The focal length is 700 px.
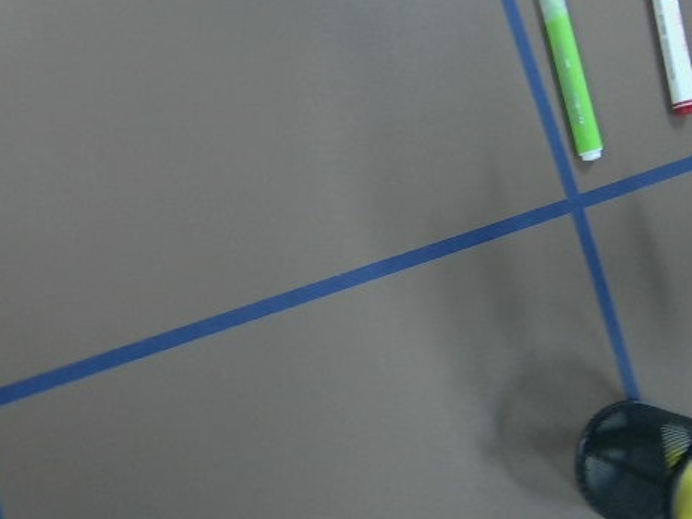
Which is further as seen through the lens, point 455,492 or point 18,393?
point 455,492

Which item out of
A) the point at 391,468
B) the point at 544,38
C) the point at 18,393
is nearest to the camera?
the point at 18,393

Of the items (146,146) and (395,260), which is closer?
(146,146)

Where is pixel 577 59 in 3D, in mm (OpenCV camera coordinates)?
(155, -135, 470)

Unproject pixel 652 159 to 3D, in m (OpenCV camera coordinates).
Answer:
(0.214, -0.070, 0.494)

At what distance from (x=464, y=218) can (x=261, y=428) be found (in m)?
0.186

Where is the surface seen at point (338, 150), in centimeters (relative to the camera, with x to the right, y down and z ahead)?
(-0.5, -6.9, 44.1)

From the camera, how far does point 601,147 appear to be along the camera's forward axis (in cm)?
47.1

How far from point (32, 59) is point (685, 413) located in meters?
0.485

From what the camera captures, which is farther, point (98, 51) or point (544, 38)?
point (544, 38)

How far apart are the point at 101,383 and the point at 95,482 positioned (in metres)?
0.057

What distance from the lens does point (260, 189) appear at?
0.428 metres

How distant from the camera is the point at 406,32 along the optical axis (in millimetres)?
453

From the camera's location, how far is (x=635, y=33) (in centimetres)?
49.3

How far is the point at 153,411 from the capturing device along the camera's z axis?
0.411 m

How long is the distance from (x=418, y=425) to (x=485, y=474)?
0.186 ft

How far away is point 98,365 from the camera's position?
40.5 centimetres

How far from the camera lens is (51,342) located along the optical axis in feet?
1.308

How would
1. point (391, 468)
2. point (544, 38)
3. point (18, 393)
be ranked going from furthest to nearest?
point (544, 38) → point (391, 468) → point (18, 393)

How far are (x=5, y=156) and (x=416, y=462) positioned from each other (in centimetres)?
31.1

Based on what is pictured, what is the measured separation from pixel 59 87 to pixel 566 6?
33.9 centimetres

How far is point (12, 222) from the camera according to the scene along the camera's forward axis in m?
0.395

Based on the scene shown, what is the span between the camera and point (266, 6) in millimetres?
431
